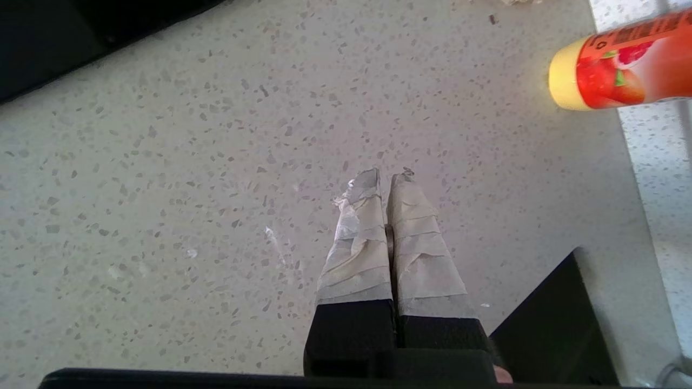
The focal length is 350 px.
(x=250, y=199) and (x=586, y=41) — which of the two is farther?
(x=586, y=41)

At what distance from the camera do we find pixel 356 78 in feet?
0.681

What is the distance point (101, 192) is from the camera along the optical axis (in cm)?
16.1

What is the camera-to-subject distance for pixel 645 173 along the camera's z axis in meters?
0.334

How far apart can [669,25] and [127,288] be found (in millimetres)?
336

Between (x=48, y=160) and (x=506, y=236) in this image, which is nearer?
(x=48, y=160)

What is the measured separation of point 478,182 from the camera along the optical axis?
25.7 centimetres

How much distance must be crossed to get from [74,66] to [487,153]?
24.6 cm

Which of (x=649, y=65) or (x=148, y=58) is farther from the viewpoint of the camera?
(x=649, y=65)

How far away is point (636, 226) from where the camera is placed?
1.154ft

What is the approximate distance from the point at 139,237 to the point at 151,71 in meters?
0.080

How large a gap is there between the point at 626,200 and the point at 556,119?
0.133m

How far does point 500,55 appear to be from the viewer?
0.251 m

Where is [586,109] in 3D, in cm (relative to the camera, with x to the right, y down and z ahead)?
(18.5, -7.0, 26.9)

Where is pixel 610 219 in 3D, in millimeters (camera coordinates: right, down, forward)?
(252, 18, 332)

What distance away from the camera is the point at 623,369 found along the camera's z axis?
37.9 cm

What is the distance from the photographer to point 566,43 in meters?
0.277

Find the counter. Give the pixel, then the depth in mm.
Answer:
(162, 162), 171 mm
